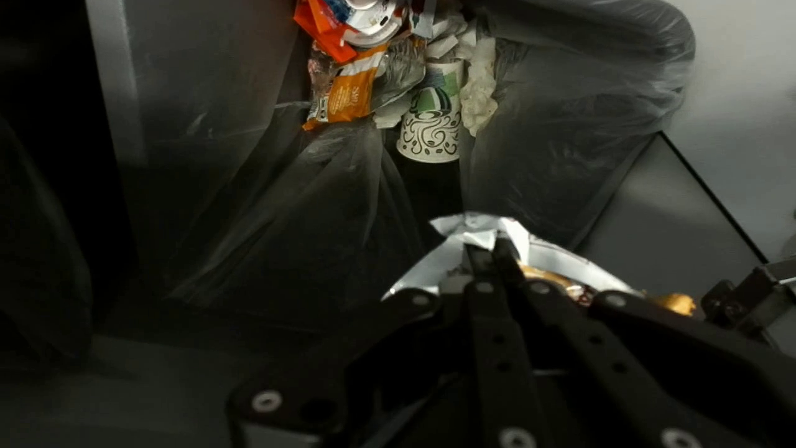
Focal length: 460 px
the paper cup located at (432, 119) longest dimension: 10.9 cm.
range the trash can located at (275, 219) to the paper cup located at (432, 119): 20.7 cm.
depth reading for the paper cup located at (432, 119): 51.7 cm.
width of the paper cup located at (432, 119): 5.8 cm.
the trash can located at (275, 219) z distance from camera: 48.5 cm.
